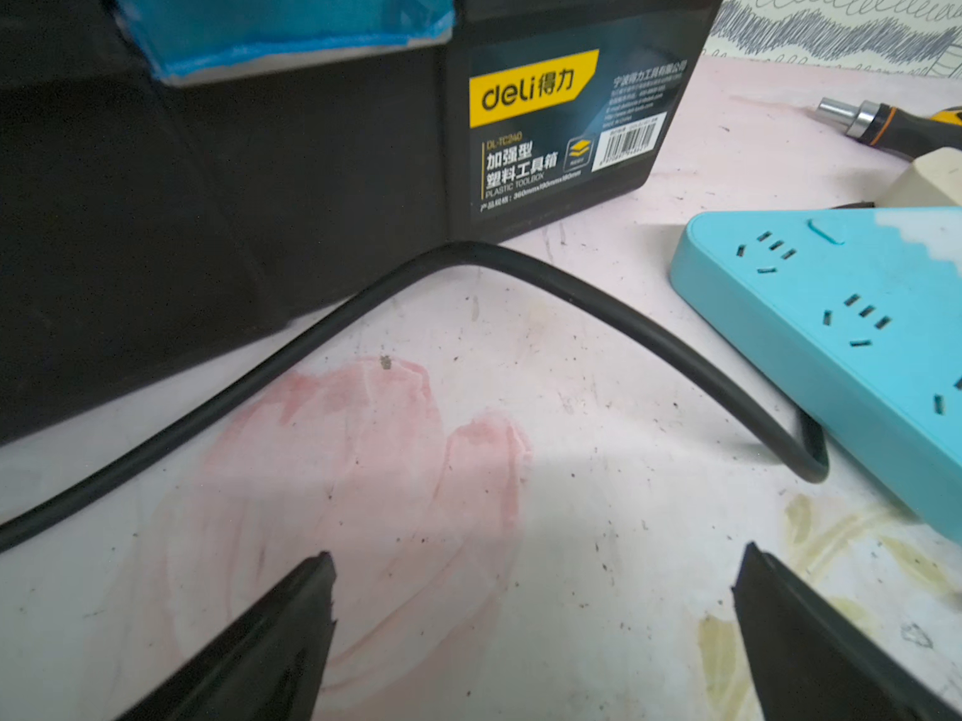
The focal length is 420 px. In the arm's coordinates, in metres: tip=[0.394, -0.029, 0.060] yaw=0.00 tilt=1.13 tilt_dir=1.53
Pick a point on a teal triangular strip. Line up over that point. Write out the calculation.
Teal triangular strip: at (871, 339)
Where the gripper would land: (524, 610)
Error right in the picture ≈ 0.124 m
Error up in the picture ≈ 0.077 m
Picture right, in the arm's axes = (cos(yaw), sin(yaw)) = (cos(0.00), sin(0.00)) = (1.000, 0.000)
Picture up, in the arm's axes = (-sin(yaw), cos(yaw)) = (0.000, 1.000)
Move = error right × picture right + error up × picture up = 0.124 × (1.000, 0.000) + 0.077 × (0.000, 1.000) = (0.124, 0.077) m
New position = tip + move = (0.394, -0.029) + (0.124, 0.077) = (0.518, 0.048) m
Distance to move = √(0.124² + 0.077²) = 0.146 m
Lined up to begin with (within 0.02 m)? 0.146 ≥ 0.02, so no
